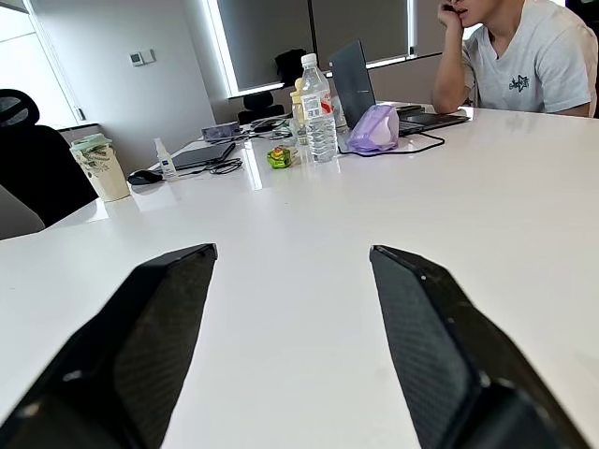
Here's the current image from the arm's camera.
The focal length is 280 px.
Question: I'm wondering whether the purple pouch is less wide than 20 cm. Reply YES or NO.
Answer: YES.

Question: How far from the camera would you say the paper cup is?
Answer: 67.1 cm.

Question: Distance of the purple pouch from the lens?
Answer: 62.4 cm.

